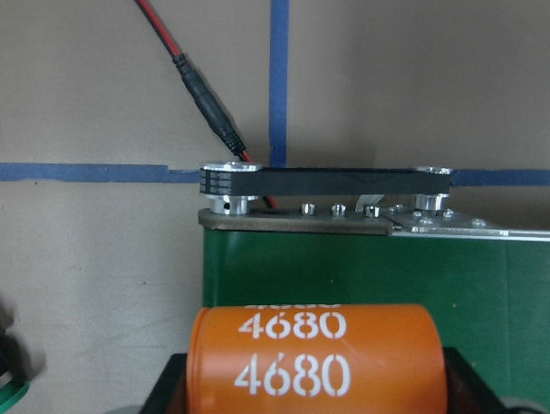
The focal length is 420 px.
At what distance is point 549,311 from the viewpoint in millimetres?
192

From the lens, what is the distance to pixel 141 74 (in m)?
0.23

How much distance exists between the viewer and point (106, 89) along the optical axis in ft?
0.75

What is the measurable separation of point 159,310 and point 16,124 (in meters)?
0.13

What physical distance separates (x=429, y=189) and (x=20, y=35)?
22.5 centimetres

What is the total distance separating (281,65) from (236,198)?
0.10 m

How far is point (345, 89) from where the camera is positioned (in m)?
0.24

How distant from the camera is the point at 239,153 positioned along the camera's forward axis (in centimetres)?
23.4

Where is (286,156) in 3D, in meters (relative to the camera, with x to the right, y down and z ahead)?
(0.007, -0.029, 0.241)

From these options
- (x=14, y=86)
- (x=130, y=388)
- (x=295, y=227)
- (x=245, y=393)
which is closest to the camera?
(x=245, y=393)

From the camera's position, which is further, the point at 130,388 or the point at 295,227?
the point at 130,388

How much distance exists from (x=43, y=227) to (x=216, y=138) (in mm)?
111

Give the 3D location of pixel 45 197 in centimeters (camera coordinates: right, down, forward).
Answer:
(-12.9, -0.5, 23.7)

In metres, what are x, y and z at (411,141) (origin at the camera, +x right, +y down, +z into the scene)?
(0.080, -0.038, 0.245)

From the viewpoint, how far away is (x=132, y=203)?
0.24 metres

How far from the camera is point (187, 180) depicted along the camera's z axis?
0.788ft

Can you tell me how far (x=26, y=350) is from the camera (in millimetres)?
251

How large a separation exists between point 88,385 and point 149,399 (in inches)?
6.71

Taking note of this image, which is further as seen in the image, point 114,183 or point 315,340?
point 114,183

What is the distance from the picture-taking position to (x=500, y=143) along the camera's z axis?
24.9cm

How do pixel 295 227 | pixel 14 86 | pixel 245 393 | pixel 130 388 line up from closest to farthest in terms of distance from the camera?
pixel 245 393, pixel 295 227, pixel 14 86, pixel 130 388

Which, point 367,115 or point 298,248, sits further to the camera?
point 367,115

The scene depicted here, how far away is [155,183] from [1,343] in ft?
0.43
